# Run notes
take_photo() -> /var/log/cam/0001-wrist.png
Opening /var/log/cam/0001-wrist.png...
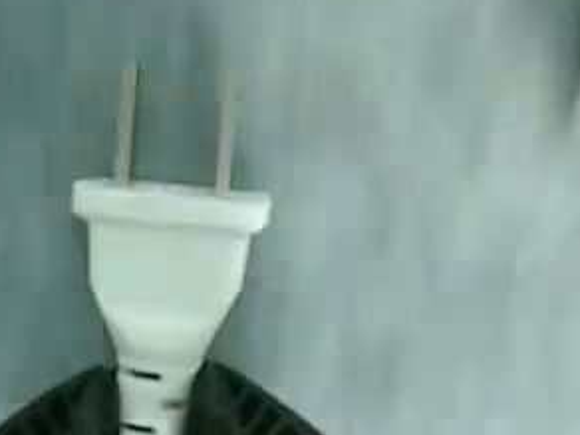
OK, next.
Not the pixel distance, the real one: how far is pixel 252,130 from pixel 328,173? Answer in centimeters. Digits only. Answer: 1
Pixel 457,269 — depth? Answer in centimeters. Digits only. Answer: 12
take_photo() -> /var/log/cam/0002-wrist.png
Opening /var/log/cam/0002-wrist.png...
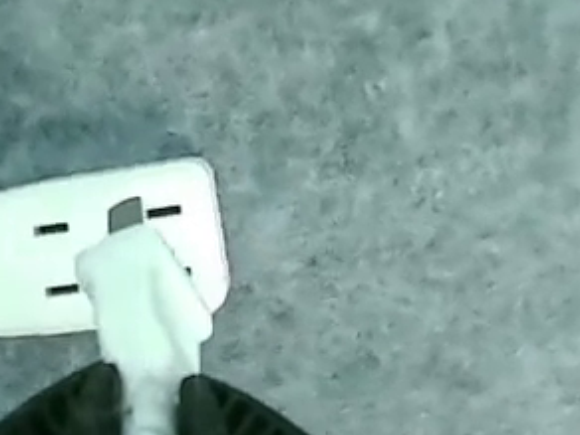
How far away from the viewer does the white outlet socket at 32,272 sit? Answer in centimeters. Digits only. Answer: 17
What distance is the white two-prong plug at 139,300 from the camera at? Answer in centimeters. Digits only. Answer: 14
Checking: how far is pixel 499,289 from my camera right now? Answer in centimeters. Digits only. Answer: 19
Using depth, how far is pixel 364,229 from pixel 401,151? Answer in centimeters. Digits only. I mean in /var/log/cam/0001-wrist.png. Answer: 1
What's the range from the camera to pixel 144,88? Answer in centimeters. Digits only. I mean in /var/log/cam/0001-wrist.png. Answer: 12
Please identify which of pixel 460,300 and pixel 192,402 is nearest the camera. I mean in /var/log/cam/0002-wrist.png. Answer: pixel 192,402
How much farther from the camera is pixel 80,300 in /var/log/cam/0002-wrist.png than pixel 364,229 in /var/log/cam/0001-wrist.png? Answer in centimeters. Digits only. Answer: 5
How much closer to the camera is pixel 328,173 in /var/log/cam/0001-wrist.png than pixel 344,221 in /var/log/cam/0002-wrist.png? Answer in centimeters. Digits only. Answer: 7
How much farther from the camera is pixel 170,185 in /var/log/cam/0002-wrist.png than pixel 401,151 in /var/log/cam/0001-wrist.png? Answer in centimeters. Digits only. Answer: 5
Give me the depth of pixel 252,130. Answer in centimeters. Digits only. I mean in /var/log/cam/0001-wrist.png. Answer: 12
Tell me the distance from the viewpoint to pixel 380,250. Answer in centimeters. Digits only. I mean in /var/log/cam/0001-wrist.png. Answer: 12
